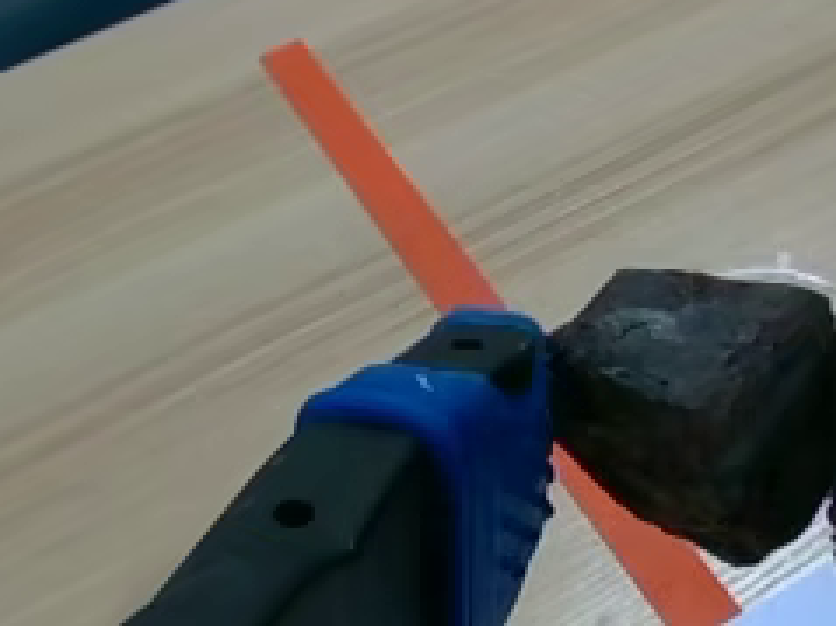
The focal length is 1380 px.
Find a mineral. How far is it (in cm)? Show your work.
Position in the image: (676, 382)
Endpoints: (686, 541), (700, 276)
Span in pixels = √((700 − 686)² + (541 − 276)²) = 265 px
Actual span ≈ 2.7 cm
Distance = focal length × actual span / span in pixels = 1380 × 2.7 / 265 = 14.1 cm
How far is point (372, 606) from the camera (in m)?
0.106
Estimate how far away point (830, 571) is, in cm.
38.0
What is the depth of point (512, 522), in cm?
13.3
